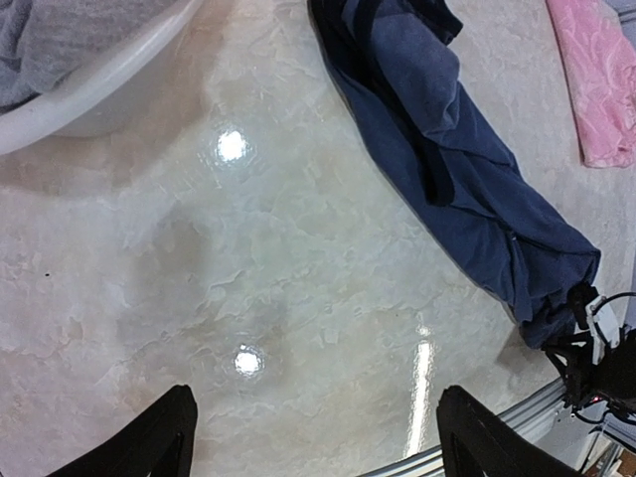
The approach depth from the fingertips to the navy garment at (x=392, y=65) is about 0.189 m.
Going by the hand-eye camera, the hand must shift toward the navy garment at (x=392, y=65) up.
The horizontal offset in the image from the tool tip to the navy garment at (x=392, y=65) is 0.054 m to the right.
